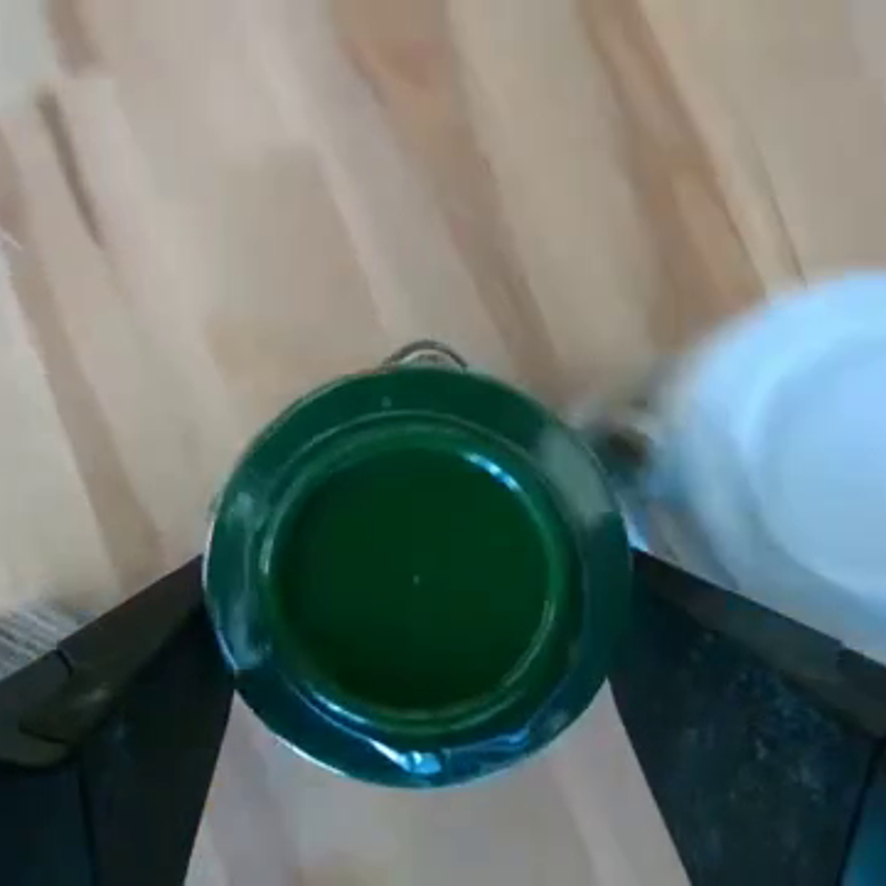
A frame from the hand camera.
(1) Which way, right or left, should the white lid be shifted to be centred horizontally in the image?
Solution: left
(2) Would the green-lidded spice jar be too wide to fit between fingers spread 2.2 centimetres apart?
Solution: yes
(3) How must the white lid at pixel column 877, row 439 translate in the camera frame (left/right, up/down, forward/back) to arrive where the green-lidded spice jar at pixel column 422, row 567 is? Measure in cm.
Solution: left: 5.5 centimetres; down: 1.3 centimetres; back: 1.1 centimetres
